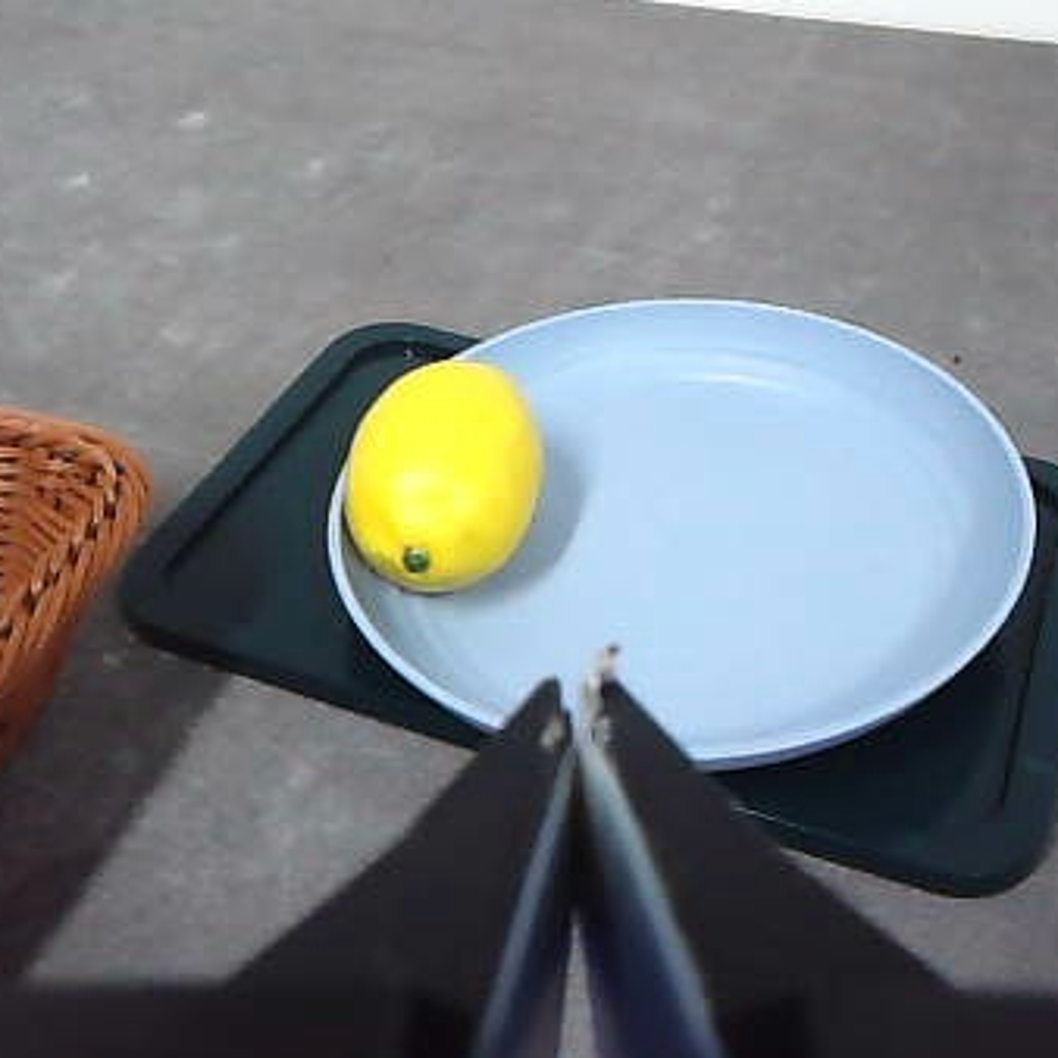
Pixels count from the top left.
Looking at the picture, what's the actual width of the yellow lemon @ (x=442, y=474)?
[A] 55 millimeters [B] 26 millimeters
[A]
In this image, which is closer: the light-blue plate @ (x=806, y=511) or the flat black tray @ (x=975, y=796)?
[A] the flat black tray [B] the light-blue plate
[A]
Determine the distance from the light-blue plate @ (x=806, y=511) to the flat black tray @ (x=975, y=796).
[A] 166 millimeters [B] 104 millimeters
[B]
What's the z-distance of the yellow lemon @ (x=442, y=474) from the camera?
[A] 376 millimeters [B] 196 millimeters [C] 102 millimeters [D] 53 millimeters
[A]
